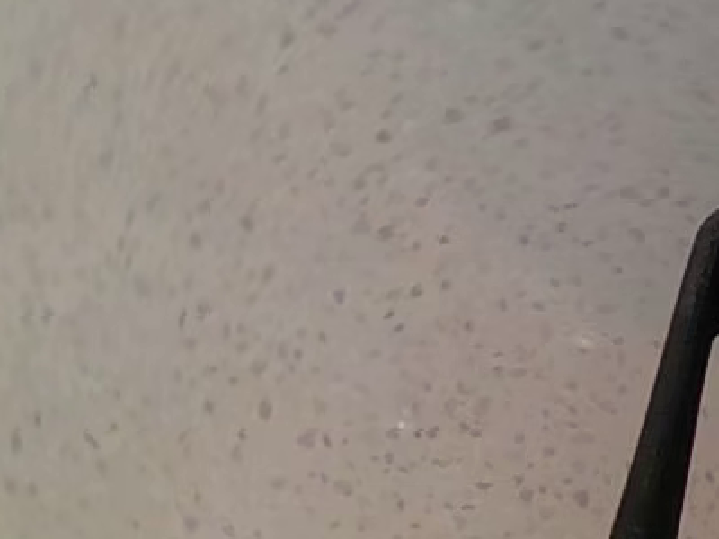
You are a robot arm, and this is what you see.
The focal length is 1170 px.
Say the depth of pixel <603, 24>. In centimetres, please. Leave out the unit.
30.6

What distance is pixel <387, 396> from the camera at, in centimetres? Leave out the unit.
30.0

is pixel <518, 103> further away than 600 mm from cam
No

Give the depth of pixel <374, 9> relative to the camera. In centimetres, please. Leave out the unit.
30.8

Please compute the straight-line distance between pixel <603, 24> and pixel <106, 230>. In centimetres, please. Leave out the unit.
13.4

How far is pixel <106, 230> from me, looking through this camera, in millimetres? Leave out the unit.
306

